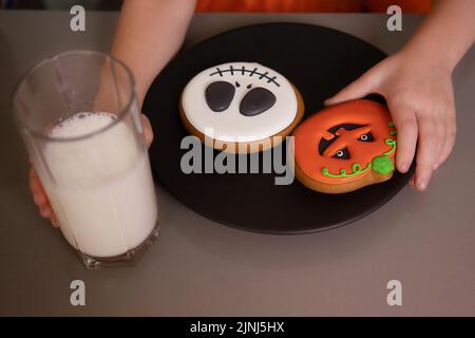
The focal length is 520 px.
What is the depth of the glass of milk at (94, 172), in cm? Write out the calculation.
Edge pixels: (64, 51), (106, 263)
Physical size ≈ 19.8 cm
Apparent size = √((106 - 64)² + (263 - 51)²) = 216 px
Depth = focal length × physical size / apparent size = 520 × 19.8 / 216 = 47.7 cm
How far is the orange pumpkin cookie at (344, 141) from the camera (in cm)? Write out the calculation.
Edge pixels: (293, 146), (396, 146)
Physical size ≈ 11.1 cm
Apparent size = 396 - 293 = 103 px
Depth = focal length × physical size / apparent size = 520 × 11.1 / 103 = 56.0 cm
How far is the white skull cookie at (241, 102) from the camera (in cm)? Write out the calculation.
Edge pixels: (179, 107), (304, 107)
Physical size ≈ 14.2 cm
Apparent size = 304 - 179 = 125 px
Depth = focal length × physical size / apparent size = 520 × 14.2 / 125 = 59.1 cm
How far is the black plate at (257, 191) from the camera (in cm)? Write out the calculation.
Edge pixels: (151, 166), (415, 166)
Physical size ≈ 31.3 cm
Apparent size = 415 - 151 = 264 px
Depth = focal length × physical size / apparent size = 520 × 31.3 / 264 = 61.7 cm
